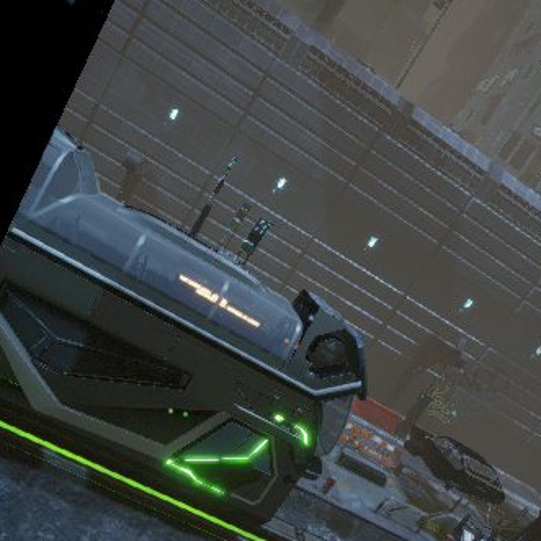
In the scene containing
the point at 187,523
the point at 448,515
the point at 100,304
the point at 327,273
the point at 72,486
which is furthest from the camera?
the point at 327,273

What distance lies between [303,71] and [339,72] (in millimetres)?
1797

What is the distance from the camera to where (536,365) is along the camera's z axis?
30490 mm

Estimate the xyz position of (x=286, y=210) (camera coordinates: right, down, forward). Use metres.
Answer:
(0.78, -2.87, 27.38)

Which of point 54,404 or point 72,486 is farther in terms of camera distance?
point 72,486

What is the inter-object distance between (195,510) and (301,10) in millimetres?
29177

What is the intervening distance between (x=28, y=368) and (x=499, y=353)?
27.2m

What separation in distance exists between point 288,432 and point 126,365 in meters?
3.50

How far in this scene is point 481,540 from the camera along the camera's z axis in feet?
51.6

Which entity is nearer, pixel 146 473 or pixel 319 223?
pixel 146 473

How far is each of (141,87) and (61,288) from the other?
18628 mm

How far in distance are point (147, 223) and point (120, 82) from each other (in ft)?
57.6

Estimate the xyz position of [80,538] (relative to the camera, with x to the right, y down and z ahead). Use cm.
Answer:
(-361, 509, 917)

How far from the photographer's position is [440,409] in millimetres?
30337

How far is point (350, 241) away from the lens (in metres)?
28.0

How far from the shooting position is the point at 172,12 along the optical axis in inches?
993

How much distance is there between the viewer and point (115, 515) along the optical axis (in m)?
10.3

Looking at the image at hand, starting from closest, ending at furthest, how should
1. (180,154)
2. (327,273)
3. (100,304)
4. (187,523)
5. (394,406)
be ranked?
(100,304) < (187,523) < (180,154) < (327,273) < (394,406)

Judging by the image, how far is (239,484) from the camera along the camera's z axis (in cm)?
1088

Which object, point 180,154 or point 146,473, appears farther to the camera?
point 180,154

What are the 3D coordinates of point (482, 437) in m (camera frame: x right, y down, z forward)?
(12.90, 10.26, 30.97)

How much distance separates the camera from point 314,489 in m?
14.2

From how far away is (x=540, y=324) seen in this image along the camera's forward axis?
2982 centimetres
